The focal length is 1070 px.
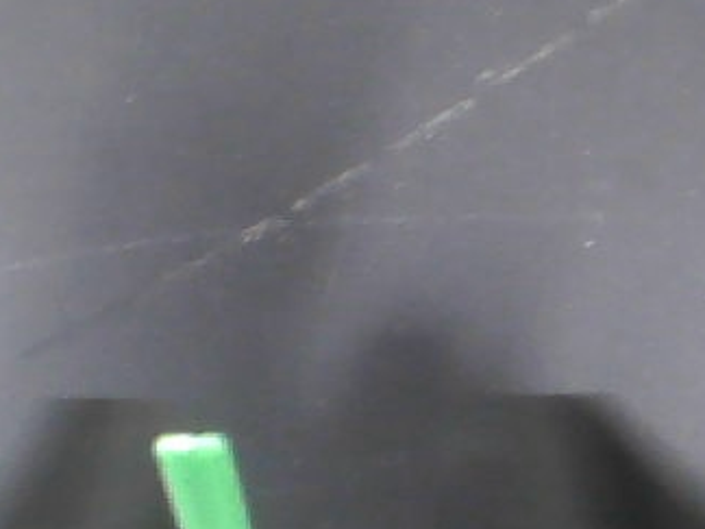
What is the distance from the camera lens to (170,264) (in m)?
0.195

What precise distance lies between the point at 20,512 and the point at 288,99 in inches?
4.56

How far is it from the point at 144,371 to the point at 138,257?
0.021 m

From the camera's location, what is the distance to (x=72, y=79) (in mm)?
203

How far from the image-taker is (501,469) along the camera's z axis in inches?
7.37

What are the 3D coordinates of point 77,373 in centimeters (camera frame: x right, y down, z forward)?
(-4.9, 1.9, 19.2)

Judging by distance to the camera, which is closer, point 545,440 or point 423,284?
point 545,440

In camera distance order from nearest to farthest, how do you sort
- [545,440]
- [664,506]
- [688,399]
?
[664,506] < [545,440] < [688,399]

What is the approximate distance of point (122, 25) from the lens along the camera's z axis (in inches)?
8.07

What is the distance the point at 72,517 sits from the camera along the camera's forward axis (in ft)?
0.303

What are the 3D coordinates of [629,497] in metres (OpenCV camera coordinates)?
(0.025, 0.021, 0.101)

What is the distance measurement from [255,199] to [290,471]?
0.160 ft

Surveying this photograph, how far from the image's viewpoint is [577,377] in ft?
0.614

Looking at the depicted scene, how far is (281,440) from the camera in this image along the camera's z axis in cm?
18.8

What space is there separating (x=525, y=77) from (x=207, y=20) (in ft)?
0.201

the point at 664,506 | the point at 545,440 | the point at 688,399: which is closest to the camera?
the point at 664,506

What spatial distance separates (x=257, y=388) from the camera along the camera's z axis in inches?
7.48

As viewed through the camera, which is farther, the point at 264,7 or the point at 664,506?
the point at 264,7

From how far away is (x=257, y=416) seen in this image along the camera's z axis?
0.189 m

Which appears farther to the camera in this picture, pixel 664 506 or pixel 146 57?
pixel 146 57

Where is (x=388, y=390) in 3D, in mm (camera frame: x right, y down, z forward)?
(6, 22, 189)

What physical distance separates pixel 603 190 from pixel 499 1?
0.041 meters

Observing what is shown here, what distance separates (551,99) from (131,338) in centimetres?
8.8
